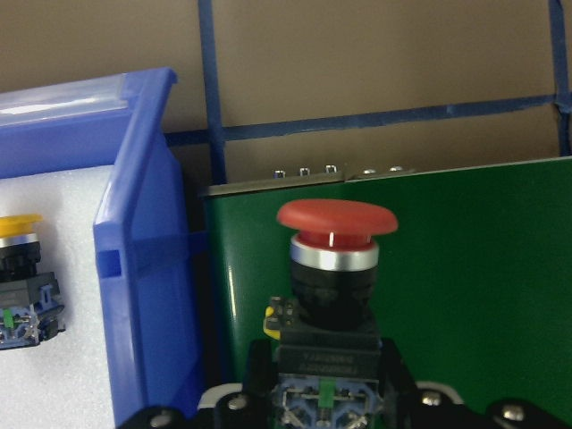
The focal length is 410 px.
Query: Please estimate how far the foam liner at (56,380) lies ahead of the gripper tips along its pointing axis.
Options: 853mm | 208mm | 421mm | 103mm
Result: 103mm
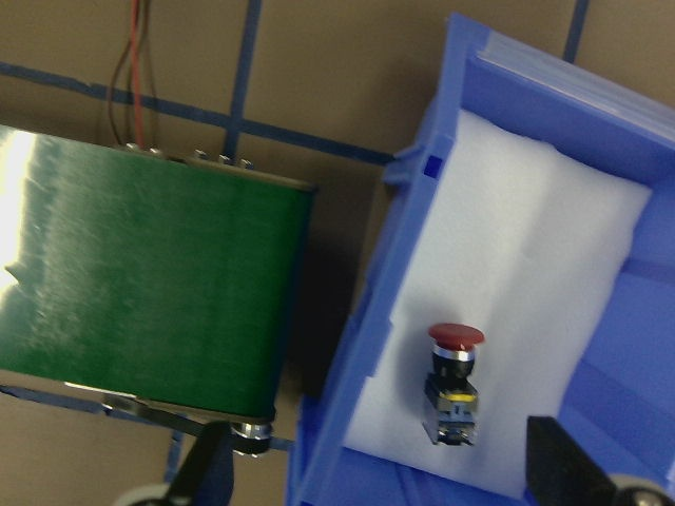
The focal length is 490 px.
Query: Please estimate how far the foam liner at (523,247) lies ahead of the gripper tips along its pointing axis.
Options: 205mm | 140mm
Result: 205mm
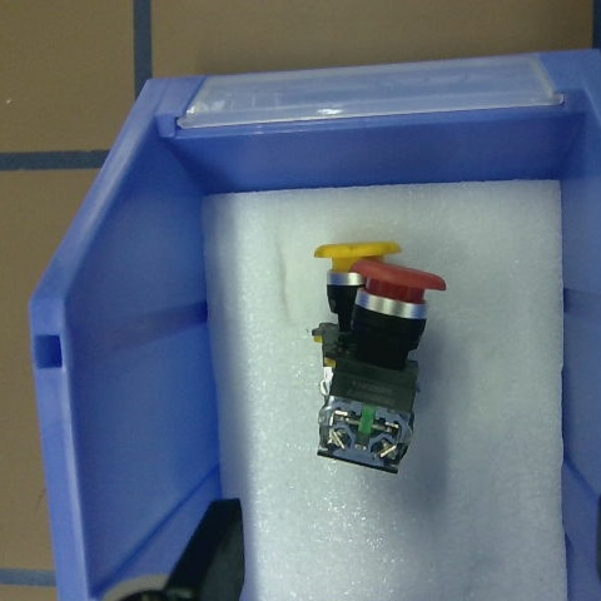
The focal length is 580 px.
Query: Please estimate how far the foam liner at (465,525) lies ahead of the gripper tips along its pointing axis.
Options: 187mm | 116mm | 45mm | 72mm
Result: 116mm
